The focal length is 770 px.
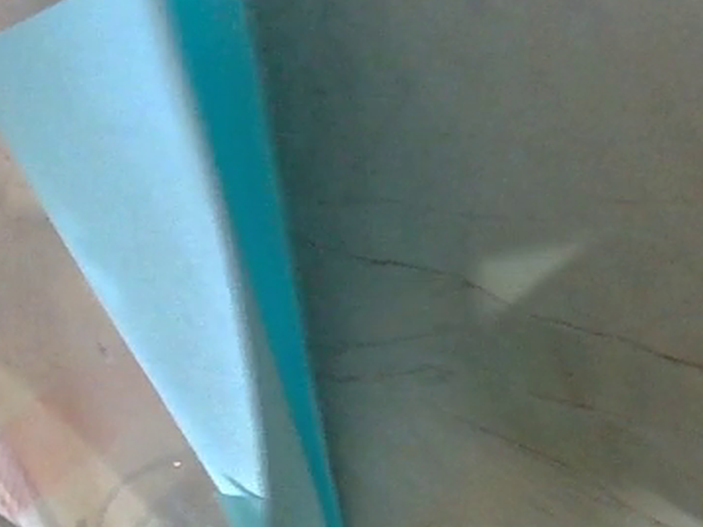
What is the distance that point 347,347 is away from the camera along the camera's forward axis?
114 mm

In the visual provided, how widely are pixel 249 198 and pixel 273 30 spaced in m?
0.02

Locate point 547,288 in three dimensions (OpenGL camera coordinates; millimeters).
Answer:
(21, -3, -84)

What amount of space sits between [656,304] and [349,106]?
0.04m

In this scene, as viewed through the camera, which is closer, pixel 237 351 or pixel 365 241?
pixel 365 241

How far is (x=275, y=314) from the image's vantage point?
0.11 m

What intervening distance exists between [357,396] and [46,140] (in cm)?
6.9

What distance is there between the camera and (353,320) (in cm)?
11.0

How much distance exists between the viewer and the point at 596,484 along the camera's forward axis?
0.10 metres

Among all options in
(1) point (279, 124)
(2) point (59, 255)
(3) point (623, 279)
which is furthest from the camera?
(2) point (59, 255)

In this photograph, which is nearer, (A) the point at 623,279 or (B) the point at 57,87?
(A) the point at 623,279

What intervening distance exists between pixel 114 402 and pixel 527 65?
15.9cm

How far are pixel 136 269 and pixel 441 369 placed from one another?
6.0cm

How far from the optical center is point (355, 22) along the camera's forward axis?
8.2 centimetres

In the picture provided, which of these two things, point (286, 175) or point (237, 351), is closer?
point (286, 175)

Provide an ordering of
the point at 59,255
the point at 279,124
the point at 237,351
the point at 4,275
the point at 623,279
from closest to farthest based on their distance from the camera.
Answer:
the point at 623,279
the point at 279,124
the point at 237,351
the point at 59,255
the point at 4,275

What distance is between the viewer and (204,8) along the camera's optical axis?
93 millimetres

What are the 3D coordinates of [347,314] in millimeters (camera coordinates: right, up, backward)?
(-1, -7, -110)

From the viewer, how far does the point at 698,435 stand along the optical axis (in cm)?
8.2

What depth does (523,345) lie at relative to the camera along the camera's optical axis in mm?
91

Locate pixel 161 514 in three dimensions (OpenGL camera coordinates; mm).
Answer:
(-58, -77, -228)

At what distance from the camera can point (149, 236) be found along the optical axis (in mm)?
123
